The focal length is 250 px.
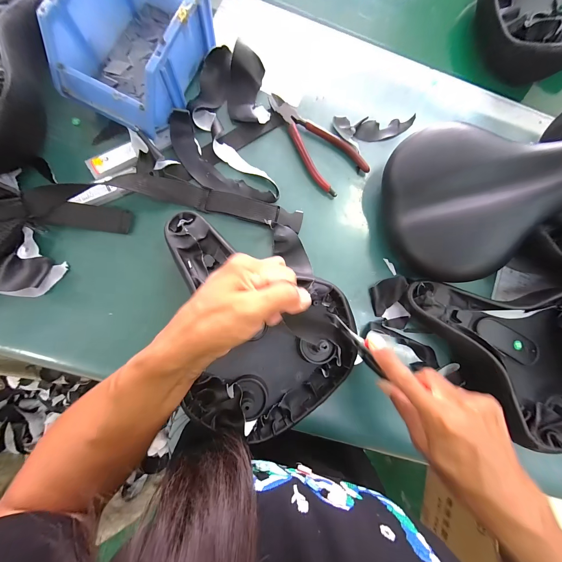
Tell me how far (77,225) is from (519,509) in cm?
46.9

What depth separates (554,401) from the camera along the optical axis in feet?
0.96

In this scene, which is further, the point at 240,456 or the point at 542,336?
the point at 542,336

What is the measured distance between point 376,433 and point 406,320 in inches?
5.71

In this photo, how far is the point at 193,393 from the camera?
236 mm

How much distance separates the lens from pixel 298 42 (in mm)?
360

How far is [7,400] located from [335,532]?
81.0cm

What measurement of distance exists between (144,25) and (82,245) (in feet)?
0.97

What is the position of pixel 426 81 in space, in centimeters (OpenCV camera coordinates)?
(21.2, -29.0, 36.8)

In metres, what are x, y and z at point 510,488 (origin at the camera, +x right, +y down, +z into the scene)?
(0.163, 0.148, 0.180)

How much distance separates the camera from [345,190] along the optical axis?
34.3 centimetres

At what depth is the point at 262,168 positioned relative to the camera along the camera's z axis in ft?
1.08

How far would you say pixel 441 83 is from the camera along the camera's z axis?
37.5cm

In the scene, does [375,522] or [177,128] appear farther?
[177,128]

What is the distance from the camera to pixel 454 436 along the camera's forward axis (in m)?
0.19

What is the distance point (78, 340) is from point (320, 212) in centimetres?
33.7

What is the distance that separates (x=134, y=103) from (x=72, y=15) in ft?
0.33

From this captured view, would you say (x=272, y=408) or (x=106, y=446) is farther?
(x=272, y=408)

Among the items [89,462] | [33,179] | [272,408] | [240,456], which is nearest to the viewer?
[240,456]

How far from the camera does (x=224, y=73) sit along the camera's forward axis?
0.32 m

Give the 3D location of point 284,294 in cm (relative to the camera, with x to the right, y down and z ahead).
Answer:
(0.3, 1.0, 17.8)

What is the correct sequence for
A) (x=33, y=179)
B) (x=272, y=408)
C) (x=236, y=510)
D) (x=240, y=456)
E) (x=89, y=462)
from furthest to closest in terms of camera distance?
(x=33, y=179) → (x=272, y=408) → (x=89, y=462) → (x=240, y=456) → (x=236, y=510)

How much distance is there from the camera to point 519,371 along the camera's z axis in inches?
11.53
